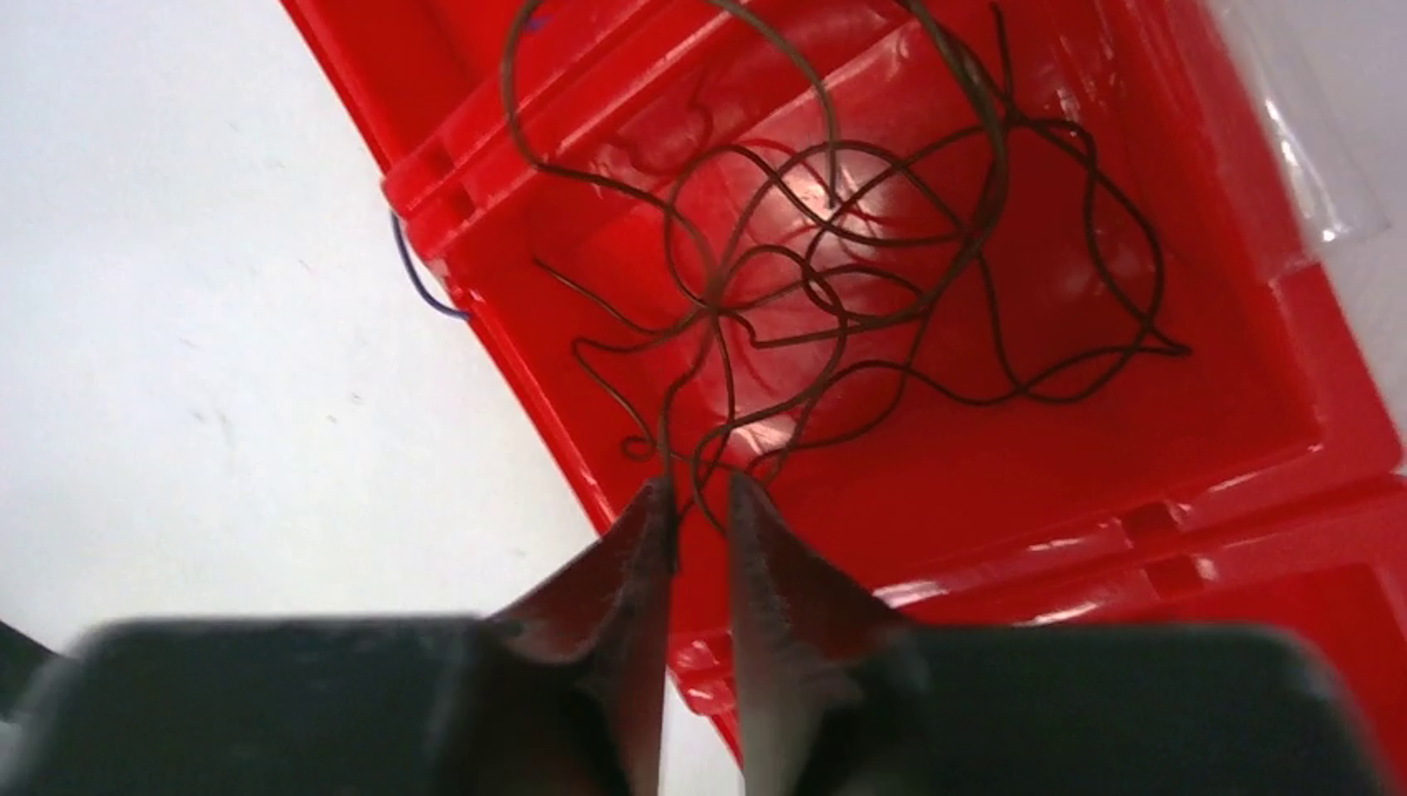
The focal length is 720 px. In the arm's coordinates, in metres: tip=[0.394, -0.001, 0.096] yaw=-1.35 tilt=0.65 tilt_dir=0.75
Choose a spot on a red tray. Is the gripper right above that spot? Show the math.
Red tray: at (1188, 498)
Going straight down, the gripper lands at: (791, 386)
Gap right in the image ≈ 0.086 m
Gap up in the image ≈ 0.013 m (measured parallel to the ground, though from here the point appears below the landing spot)
Image right, in the arm's axes = (cos(yaw), sin(yaw)) = (cos(-1.35), sin(-1.35)) = (0.219, -0.976)
Image up, in the arm's axes = (-sin(yaw), cos(yaw)) = (0.976, 0.219)
Move = gap right × image right + gap up × image up = 0.086 × (0.219, -0.976) + 0.013 × (0.976, 0.219) = (0.032, -0.081) m
Target = tip + move = (0.394, -0.001) + (0.032, -0.081) = (0.426, -0.082) m
Distance to move = √(0.032² + (-0.081)²) = 0.087 m
Lined up (within 0.02 m)? 0.087 ≥ 0.02, so no
